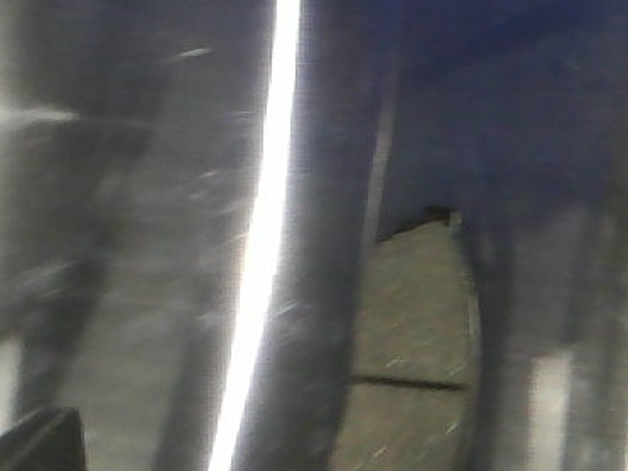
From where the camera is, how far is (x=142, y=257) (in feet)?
0.938

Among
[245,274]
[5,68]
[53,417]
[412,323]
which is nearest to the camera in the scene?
[53,417]

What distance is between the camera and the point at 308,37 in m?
0.310

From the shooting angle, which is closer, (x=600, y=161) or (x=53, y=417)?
(x=53, y=417)

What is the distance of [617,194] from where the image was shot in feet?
0.864

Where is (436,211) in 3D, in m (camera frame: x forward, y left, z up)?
(0.272, -0.040, 0.008)

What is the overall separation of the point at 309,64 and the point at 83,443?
0.703 feet

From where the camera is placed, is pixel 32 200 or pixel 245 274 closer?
pixel 245 274

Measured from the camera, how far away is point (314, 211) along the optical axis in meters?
0.281

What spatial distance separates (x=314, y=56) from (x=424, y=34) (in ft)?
0.133

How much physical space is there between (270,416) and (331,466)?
0.081 feet

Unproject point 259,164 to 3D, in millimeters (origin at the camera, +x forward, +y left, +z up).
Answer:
(292, 19, 24)

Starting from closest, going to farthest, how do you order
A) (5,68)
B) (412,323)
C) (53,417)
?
(53,417), (412,323), (5,68)

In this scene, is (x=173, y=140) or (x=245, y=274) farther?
(x=173, y=140)

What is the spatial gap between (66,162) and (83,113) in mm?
20

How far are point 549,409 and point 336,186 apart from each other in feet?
0.332

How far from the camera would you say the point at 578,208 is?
0.865ft

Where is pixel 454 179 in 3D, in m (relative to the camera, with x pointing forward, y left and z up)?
(0.276, -0.047, 0.019)

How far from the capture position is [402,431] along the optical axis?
0.797ft

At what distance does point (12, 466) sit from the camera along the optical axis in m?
0.100

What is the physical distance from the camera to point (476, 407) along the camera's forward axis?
243 millimetres

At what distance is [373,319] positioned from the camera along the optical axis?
26.1cm

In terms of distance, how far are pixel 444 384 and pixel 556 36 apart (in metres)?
0.134
